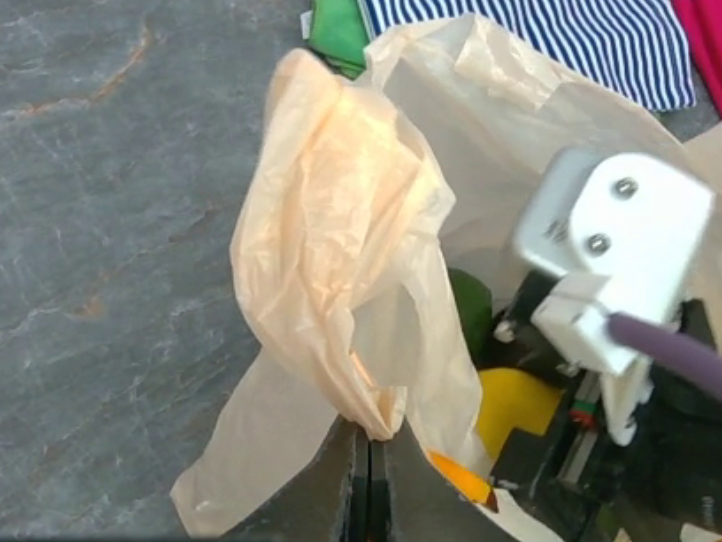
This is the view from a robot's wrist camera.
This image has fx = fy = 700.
Which of the spot at pixel (x=678, y=199) and the spot at pixel (x=666, y=57) is at the front, depth-wise? -> The spot at pixel (x=678, y=199)
am i right that the spot at pixel (x=75, y=457) is further from camera than the spot at pixel (x=99, y=22) -> No
Judging from the image, how far is the spot at pixel (x=678, y=199) from the spot at pixel (x=75, y=457)? Report lengths in mm. -> Approx. 350mm
how far away is the spot at pixel (x=124, y=64) from the camera in this shot
Report lengths in mm. -> Approx. 508mm
Tell me the distance from the viewpoint to the spot at pixel (x=671, y=293). Report lengths in mm. -> Approx. 168mm
Estimate how far from the lens the spot at pixel (x=292, y=139) is. Report lengths in mm. -> Approx. 119mm
How far off is the spot at pixel (x=124, y=64) from the spot at pixel (x=292, y=139)? Report lengths in mm. -> Approx. 436mm
